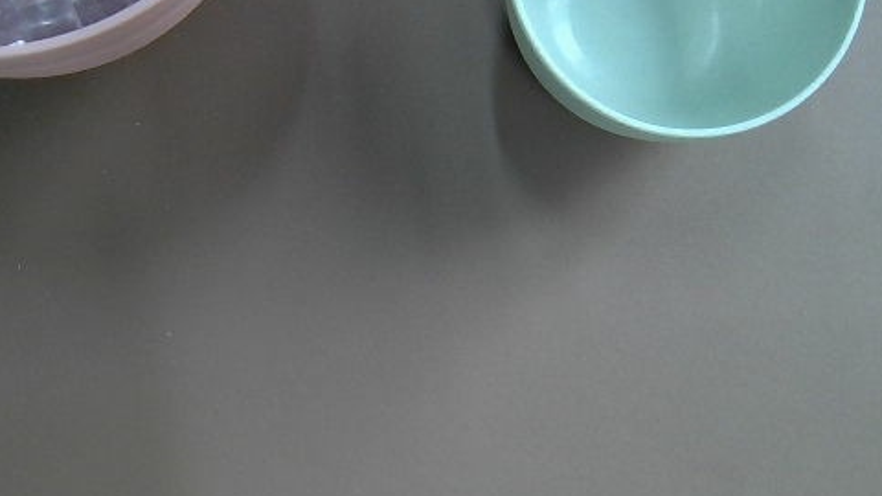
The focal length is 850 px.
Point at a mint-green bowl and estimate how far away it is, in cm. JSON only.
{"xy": [686, 30], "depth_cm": 35.6}
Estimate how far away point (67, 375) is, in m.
0.350
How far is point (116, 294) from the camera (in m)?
0.351
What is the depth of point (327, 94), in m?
0.357
